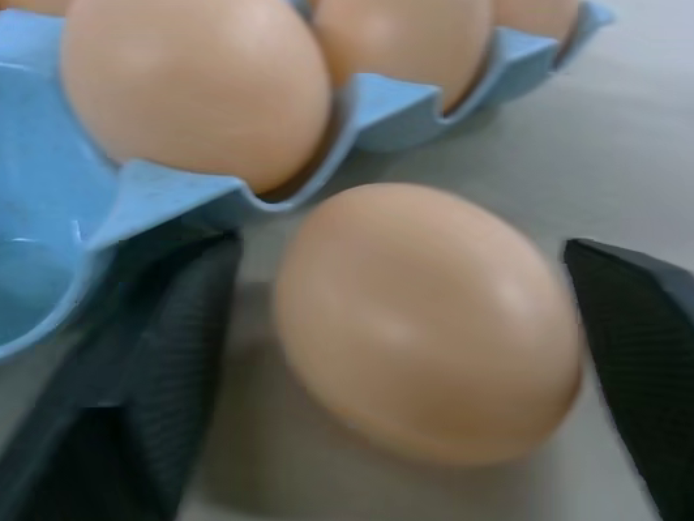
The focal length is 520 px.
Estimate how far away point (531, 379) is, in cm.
7.4
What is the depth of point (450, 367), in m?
0.073
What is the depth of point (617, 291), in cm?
8.1
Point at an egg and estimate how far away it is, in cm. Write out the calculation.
Pixel: (193, 72)
Opposite edges: (64, 35), (330, 94)
Size in pixels = sqrt((330 - 64)^2 + (94 - 35)^2) = 272 px
Real size: about 4.7 cm
Depth = focal length * real size / size in pixels = 520 * 4.7 / 272 = 9.0 cm
